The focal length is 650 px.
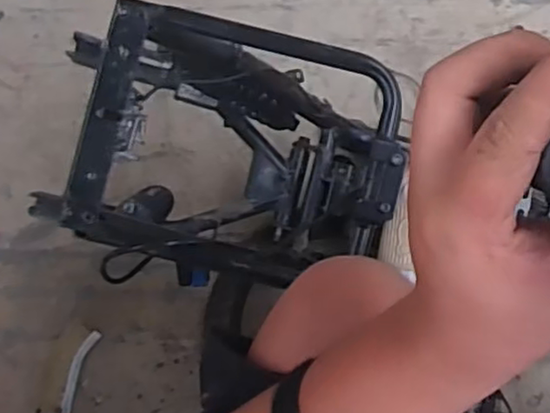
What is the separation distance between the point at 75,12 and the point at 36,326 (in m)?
0.516

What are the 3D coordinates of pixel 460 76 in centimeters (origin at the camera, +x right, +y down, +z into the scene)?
(6.6, -4.7, 22.9)

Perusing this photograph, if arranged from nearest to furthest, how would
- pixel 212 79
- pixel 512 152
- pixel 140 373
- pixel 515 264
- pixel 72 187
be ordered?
pixel 512 152 → pixel 515 264 → pixel 72 187 → pixel 212 79 → pixel 140 373

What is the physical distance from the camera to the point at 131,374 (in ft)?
3.261

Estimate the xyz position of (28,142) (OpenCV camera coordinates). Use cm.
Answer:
(-40.9, -10.7, 111.7)

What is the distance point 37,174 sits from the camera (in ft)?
3.521

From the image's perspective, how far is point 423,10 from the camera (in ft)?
3.451

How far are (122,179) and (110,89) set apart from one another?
1.474 feet

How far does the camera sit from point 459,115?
0.766 feet

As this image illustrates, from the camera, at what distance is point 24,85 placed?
1.099 metres

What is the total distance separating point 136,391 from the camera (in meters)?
0.993

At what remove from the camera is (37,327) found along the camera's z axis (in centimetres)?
98.2

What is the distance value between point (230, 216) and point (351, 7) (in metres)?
0.428

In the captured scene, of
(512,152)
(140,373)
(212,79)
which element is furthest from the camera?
(140,373)

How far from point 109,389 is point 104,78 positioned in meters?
0.566

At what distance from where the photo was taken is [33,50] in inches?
43.75

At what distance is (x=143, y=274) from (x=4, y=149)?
326mm

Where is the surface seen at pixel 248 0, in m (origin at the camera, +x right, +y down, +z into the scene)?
(-0.043, -0.335, 1.070)

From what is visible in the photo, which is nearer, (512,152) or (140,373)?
(512,152)

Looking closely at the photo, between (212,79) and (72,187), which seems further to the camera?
(212,79)

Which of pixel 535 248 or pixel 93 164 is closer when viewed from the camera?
pixel 535 248

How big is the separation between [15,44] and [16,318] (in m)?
0.450

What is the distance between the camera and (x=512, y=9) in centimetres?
104.2
